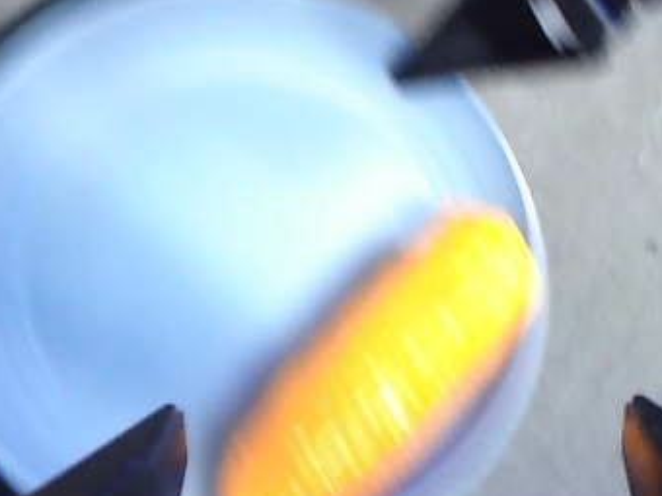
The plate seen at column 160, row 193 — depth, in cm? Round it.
roughly 32 cm
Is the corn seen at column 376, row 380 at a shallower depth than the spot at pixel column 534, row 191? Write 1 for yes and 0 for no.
1
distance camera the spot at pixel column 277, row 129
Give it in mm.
roughly 340 mm
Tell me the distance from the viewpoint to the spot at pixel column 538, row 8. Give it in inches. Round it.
roughly 12 in
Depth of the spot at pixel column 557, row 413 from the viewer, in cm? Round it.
roughly 38 cm
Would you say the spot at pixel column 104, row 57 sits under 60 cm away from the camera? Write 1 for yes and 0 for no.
1
